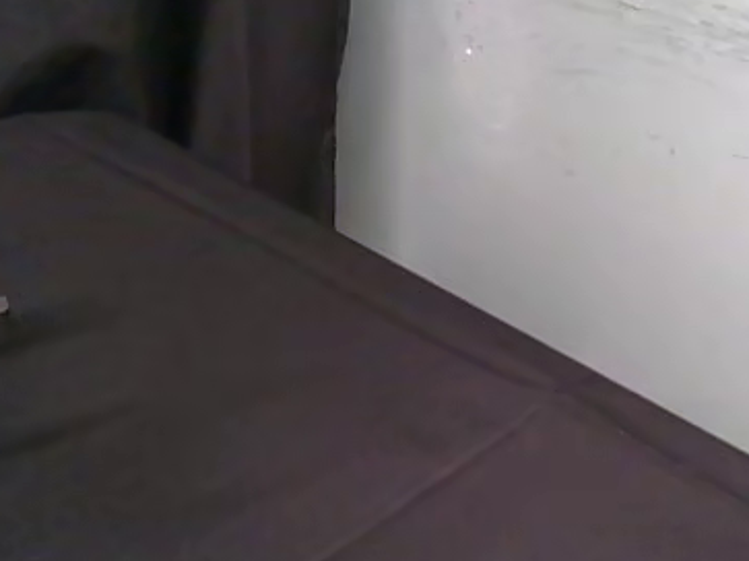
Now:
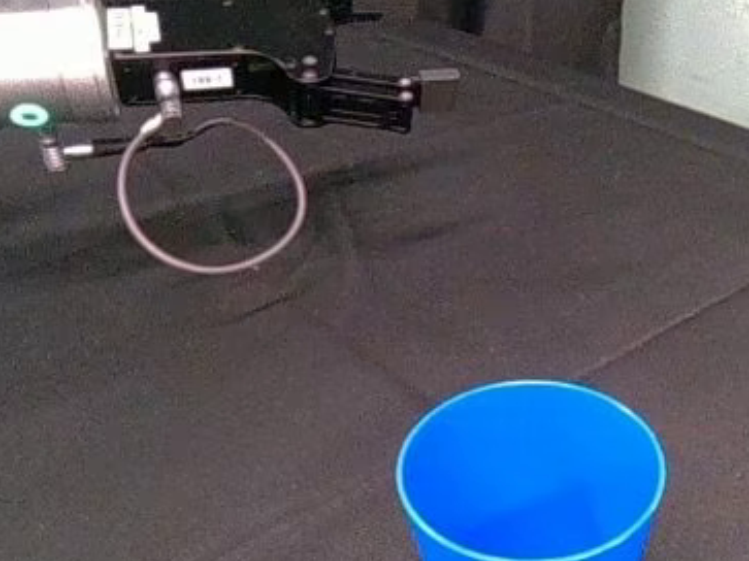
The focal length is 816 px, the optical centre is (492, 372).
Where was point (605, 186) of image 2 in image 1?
[260, 368]
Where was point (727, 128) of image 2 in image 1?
[413, 286]
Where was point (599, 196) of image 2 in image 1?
[249, 385]
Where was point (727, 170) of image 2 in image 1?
[400, 345]
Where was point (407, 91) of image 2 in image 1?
out of view
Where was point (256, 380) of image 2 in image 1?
out of view
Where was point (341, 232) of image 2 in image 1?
out of view
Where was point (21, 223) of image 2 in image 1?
out of view
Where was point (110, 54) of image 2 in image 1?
out of view
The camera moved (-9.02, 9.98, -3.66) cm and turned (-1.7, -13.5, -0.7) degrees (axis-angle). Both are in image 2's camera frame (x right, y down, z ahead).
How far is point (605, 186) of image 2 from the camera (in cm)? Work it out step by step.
Same point in image 1: (260, 368)
Lens distortion: small
Corrected for the turn = (260, 368) rotated by (1.7, 13.5, 0.7) degrees = (458, 343)
Parallax in y = 343 - 186 = 157 px
Pixels from centre = 343 - 372 = -29 px
Depth = (focal length · move down - pixels from centre · move ahead) / parallax = (816 · 9.98 - (-29) · (-3.66)) / 157 = (8143.68 - 106.14) / 157 = 8037.54 / 157 = 51.2 cm
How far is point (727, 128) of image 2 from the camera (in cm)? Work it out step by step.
Same point in image 1: (413, 286)
Lens distortion: small
Corrected for the turn = (413, 286) rotated by (1.7, 13.5, 0.7) degrees = (608, 261)
Parallax in y = 261 - 128 = 133 px
Pixels from centre = 261 - 372 = -111 px
Depth = (focal length · move down - pixels from centre · move ahead) / parallax = (816 · 9.98 - (-111) · (-3.66)) / 133 = (8143.68 - 406.26) / 133 = 7737.42 / 133 = 58.2 cm
